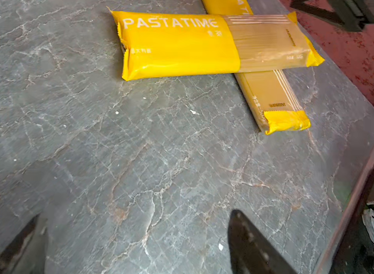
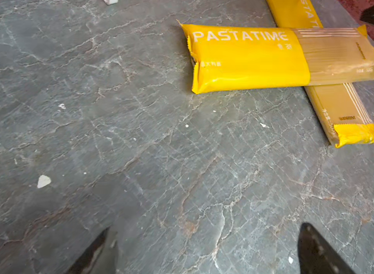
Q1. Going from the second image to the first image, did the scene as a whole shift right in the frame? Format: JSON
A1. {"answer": "no"}

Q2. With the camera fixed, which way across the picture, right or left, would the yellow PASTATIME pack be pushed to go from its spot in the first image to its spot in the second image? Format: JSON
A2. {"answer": "right"}

